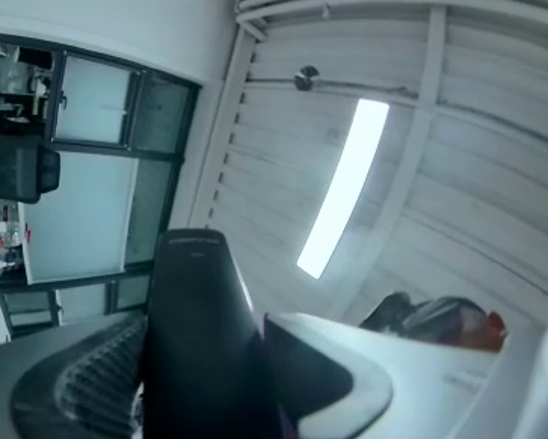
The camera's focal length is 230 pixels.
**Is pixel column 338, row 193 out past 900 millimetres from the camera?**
yes

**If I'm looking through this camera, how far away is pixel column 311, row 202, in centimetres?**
Pixel column 311, row 202 sits about 200.3 centimetres away.

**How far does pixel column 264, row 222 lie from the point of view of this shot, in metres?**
Close to 2.292 metres.

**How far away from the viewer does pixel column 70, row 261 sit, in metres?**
The depth is 1.874 metres.

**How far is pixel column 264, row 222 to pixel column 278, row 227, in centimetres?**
It comes to 16.3 centimetres.

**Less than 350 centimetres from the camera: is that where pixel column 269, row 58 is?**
yes

